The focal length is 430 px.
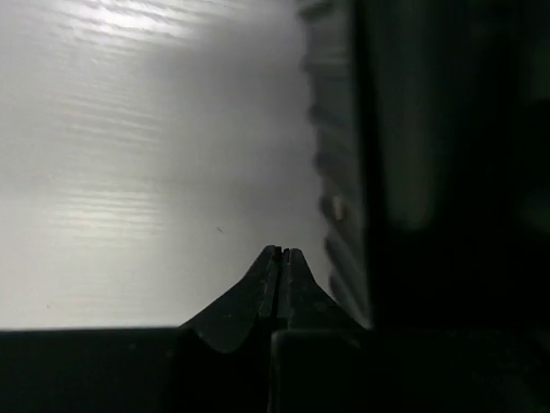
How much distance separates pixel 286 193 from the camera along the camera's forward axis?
195 millimetres

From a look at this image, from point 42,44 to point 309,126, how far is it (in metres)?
0.108

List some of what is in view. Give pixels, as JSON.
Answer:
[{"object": "suitcase wall", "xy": [440, 157]}]

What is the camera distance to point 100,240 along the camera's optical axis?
0.192m

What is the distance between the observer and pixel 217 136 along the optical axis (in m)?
0.181

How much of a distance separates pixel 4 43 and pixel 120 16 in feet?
0.141

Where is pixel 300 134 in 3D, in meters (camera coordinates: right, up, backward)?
(0.012, 0.032, -0.187)

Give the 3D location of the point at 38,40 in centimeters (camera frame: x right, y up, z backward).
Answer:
(-8.8, 6.2, -16.2)

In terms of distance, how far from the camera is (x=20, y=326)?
19.9 centimetres

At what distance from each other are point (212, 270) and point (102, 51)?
105mm

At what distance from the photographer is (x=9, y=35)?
161 millimetres

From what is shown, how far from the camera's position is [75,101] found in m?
0.170

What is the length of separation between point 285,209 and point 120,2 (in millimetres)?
107

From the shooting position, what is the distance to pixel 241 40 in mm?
171

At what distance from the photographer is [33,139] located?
17.3cm
